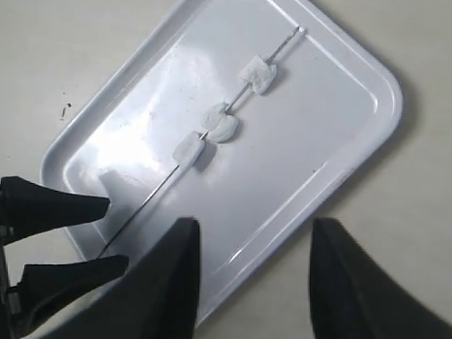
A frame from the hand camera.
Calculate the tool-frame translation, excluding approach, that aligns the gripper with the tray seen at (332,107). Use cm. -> right by 5.3 cm, down by 2.9 cm
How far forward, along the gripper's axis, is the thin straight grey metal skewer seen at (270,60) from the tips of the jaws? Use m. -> 0.238 m
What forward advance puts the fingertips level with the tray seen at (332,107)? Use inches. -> 8.0 in
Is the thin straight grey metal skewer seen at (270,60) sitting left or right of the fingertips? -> right
